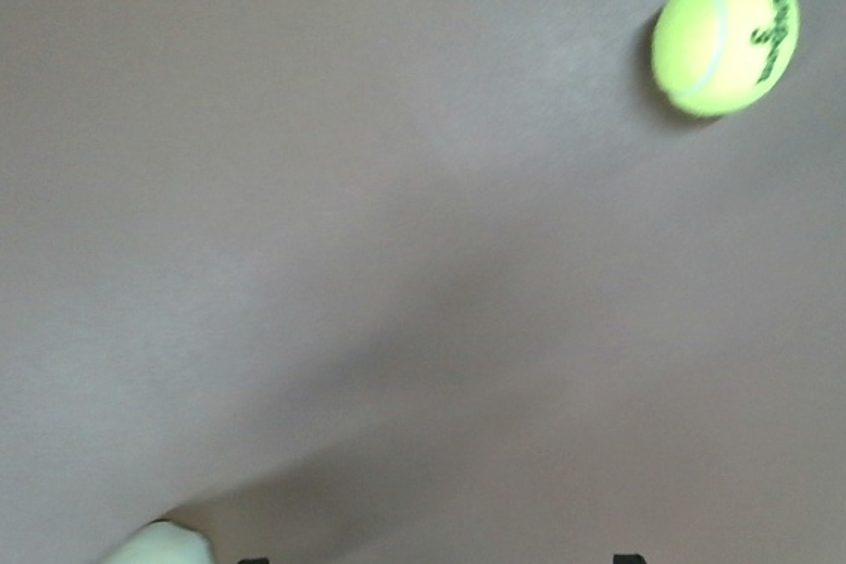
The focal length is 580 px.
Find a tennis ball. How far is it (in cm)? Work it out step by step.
Location: (724, 48)
Endpoints: (652, 55), (791, 55)
Size in the image = 791 - 652 = 139 px
Real size ≈ 6.5 cm
Depth = focal length · real size / size in the image = 580 · 6.5 / 139 = 27.1 cm
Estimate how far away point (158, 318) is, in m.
0.390
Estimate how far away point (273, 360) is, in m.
0.397
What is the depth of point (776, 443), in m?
0.399
